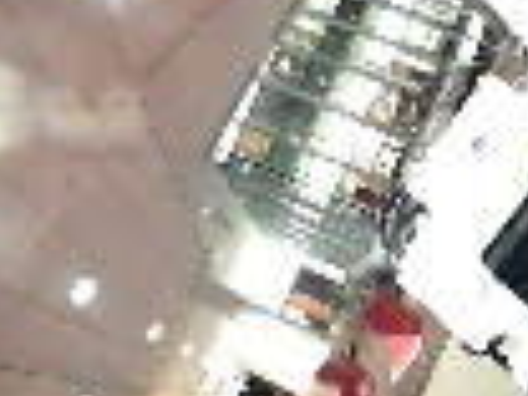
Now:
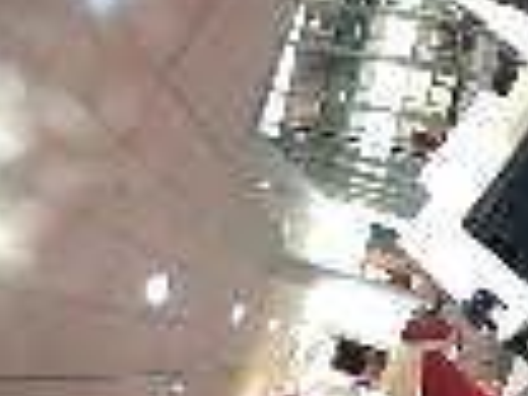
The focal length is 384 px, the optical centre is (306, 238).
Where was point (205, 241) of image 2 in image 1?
[139, 253]
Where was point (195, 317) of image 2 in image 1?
[114, 328]
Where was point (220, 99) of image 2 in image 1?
[185, 115]
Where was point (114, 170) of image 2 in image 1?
[70, 165]
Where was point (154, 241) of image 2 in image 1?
[92, 243]
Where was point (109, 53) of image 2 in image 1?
[89, 51]
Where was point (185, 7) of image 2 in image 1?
[174, 16]
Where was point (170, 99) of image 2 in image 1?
[136, 108]
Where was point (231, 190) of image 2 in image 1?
[173, 208]
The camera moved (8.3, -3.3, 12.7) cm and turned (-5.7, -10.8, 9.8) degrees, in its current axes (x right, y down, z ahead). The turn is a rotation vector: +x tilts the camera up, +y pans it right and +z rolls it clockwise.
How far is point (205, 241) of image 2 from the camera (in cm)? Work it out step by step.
In image 1: (139, 253)
Lens distortion: too large to triangulate
Estimated depth ≈ 396.5 cm
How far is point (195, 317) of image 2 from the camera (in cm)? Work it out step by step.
In image 1: (114, 328)
Lens distortion: too large to triangulate
Estimated depth ≈ 414.8 cm
